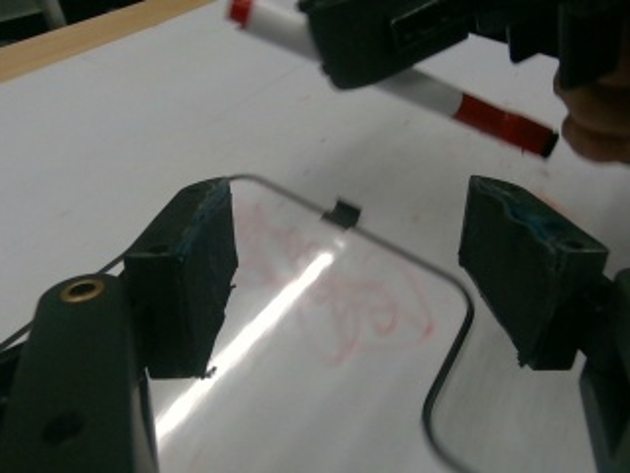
Input: Answer this for the image: the spot at <4, 144> closer to the camera than the spot at <282, 251>?
Output: Nope
Input: How far does the camera sit from the spot at <483, 221>?
Output: Roughly 0.101m
Input: What's the z-distance of the spot at <24, 97> from the camera?
Output: Roughly 0.309m
Input: Tell me how far into the scene the spot at <93, 245> sits, measured from the camera.
Output: Roughly 0.223m
Input: How far does the camera sit from the spot at <28, 233>?
Output: Roughly 0.226m
Input: Looking at this photo, what's the depth of the spot at <136, 160>?
Output: Roughly 0.271m
